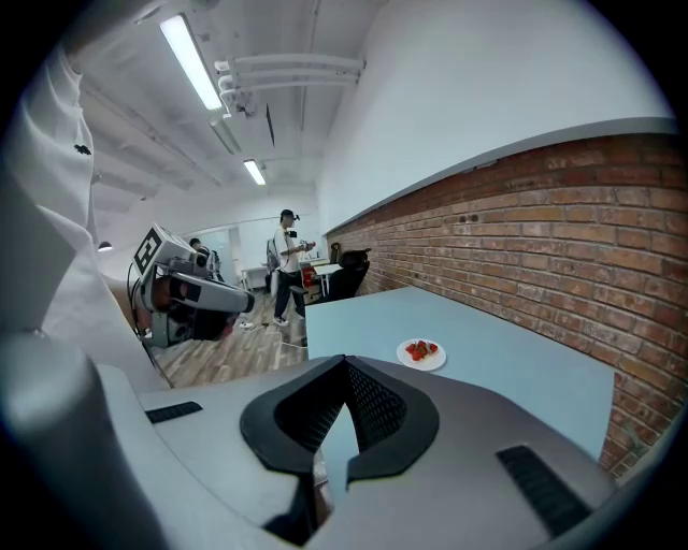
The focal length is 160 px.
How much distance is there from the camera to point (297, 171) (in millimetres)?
3493

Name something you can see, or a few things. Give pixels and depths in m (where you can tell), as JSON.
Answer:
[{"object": "plate", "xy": [421, 351], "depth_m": 0.443}, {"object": "person", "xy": [286, 270]}]

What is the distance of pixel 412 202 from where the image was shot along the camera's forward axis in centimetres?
104.0

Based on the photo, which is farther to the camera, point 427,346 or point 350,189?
point 350,189

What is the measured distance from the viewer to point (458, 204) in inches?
27.33

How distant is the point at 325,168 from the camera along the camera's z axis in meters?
2.971

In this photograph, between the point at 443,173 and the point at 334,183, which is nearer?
the point at 443,173

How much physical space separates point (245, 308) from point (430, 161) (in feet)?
3.072

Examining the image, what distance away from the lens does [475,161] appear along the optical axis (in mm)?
466

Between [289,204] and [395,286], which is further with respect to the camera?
[289,204]

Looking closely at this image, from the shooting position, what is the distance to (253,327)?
7.494ft

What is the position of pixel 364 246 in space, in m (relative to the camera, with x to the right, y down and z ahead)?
(0.255, -0.373, 2.026)

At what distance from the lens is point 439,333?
0.559 metres

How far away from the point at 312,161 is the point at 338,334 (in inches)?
151.31

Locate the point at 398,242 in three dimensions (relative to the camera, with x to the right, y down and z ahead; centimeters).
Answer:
(44.7, -28.2, 130.5)

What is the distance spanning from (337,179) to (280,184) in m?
2.720

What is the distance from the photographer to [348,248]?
9.030ft

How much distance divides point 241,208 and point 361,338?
499.1 cm
